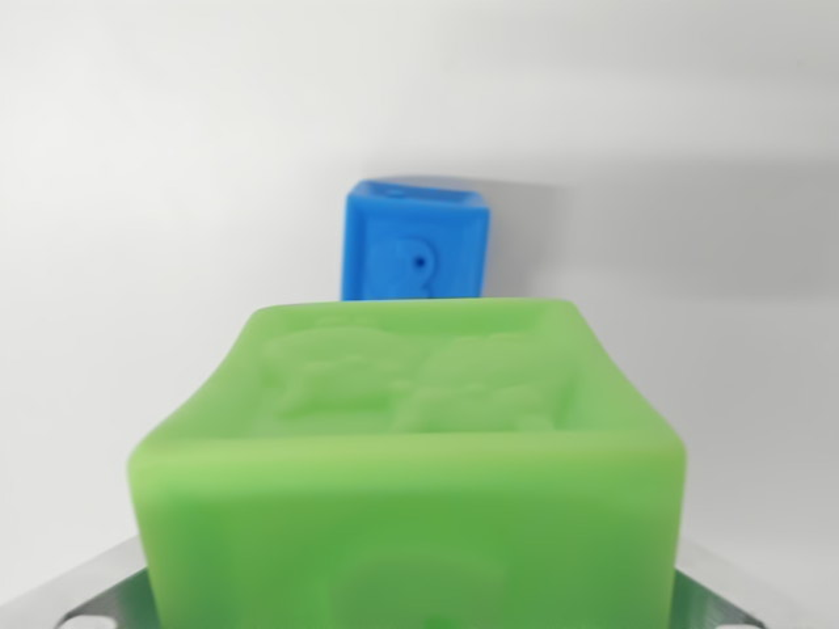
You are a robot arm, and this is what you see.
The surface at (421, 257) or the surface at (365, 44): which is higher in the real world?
surface at (421, 257)
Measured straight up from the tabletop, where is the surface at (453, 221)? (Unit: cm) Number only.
5.1
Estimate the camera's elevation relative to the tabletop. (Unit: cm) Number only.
30.1
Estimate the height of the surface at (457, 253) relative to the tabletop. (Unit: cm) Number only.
5.1
